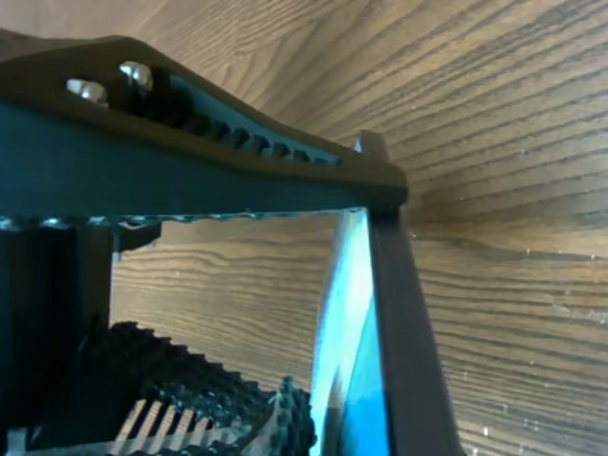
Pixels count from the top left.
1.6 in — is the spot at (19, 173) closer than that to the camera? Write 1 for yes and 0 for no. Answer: 0
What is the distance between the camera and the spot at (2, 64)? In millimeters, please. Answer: It's roughly 77 mm from the lens.
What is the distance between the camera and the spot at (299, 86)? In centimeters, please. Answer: 29.4 cm, roughly.
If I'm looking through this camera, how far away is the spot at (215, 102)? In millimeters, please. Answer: Around 112 mm.
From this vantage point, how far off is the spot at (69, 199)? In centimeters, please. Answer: I'd estimate 8.1 cm.
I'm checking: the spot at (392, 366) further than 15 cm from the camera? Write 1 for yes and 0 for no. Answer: 0
